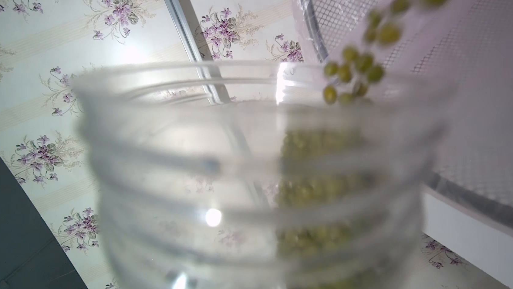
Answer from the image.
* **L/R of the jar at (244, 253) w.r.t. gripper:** left
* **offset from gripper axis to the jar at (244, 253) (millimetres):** left: 11, down: 34
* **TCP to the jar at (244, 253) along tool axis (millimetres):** 33
